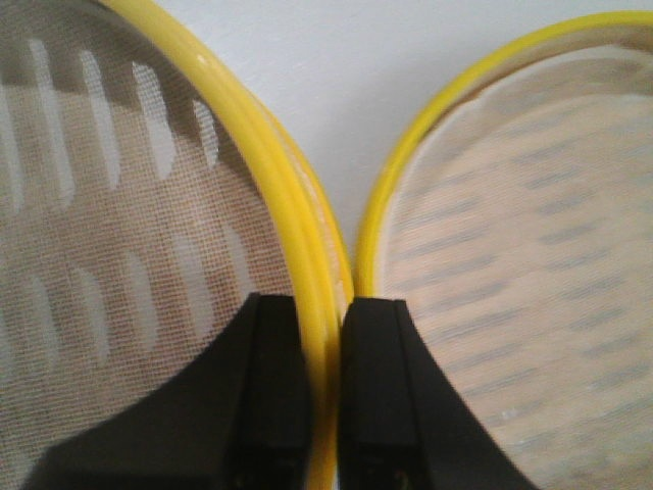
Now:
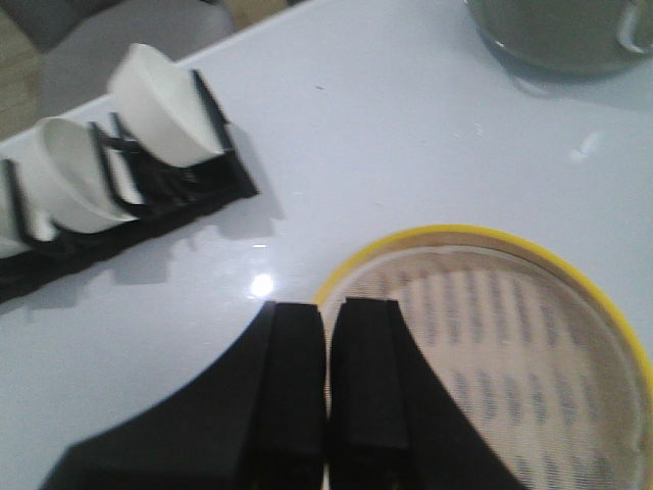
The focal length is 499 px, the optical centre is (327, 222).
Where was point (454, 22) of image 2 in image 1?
out of view
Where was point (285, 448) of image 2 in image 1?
on the gripper
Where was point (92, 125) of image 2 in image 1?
out of view
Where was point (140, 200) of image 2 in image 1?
out of view
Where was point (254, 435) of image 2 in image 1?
on the gripper
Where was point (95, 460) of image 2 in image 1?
on the gripper
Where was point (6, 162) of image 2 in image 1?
out of view
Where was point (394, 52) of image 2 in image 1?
out of view
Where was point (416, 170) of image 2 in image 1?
out of view
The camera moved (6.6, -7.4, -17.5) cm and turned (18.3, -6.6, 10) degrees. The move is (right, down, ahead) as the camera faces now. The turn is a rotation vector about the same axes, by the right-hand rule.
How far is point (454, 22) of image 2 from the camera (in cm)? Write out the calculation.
In image 1: out of view, so can't triangulate
Depth by eye ≈ 60.2 cm
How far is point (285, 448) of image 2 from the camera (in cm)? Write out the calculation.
In image 1: it moves with the camera, so can't triangulate
Depth by eye ≈ 7.3 cm
